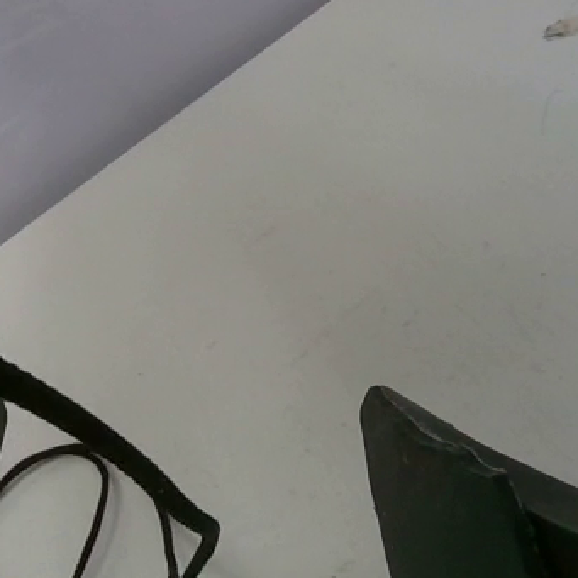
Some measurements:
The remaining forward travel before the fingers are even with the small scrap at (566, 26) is 34 cm.
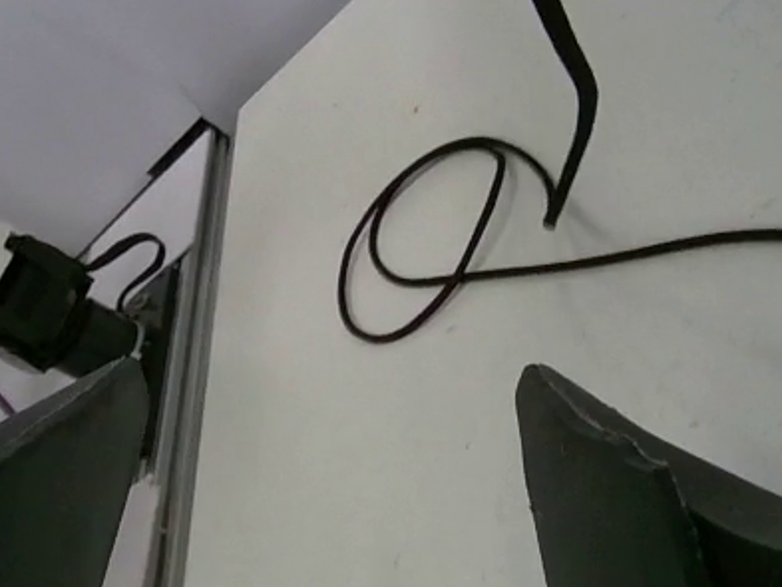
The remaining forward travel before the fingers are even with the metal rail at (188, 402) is 22 cm.
